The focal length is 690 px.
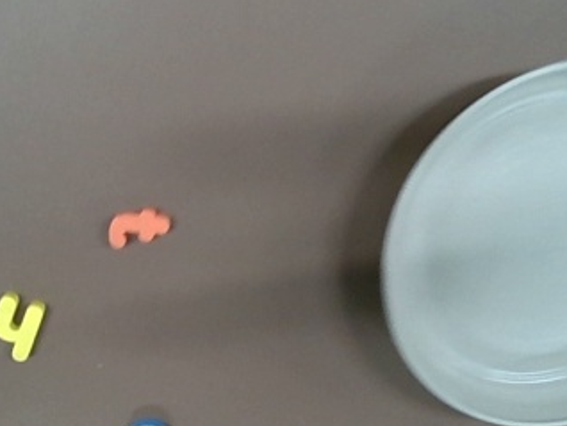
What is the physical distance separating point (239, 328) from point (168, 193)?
0.278 ft

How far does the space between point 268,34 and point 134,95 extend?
2.81 inches

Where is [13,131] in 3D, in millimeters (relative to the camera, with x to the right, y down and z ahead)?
(-133, -41, 333)

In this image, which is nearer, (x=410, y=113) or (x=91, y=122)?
(x=91, y=122)

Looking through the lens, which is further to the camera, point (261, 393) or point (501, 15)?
point (261, 393)

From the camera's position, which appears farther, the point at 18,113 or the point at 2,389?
the point at 2,389

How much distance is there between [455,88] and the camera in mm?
360

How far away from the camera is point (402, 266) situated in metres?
0.364

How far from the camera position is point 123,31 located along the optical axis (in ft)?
1.080

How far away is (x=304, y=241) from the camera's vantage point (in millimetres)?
368

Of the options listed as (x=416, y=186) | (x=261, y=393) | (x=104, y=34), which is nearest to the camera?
(x=104, y=34)

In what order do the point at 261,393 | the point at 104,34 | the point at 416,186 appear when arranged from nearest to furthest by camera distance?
the point at 104,34 → the point at 416,186 → the point at 261,393

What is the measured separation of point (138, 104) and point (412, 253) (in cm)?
16.0

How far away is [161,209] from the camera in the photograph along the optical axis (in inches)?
13.90

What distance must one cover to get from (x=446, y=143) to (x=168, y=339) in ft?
0.581

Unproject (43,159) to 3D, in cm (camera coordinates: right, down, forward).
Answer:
(-12.0, -2.7, 33.8)

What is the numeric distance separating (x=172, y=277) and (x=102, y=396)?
81 millimetres

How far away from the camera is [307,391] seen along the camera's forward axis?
390mm

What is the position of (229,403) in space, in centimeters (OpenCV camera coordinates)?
(-3.1, 10.8, 38.5)

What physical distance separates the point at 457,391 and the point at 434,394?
2.1 centimetres

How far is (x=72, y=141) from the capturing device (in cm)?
33.8

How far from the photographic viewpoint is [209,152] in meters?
0.349

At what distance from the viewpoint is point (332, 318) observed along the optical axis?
0.381 m
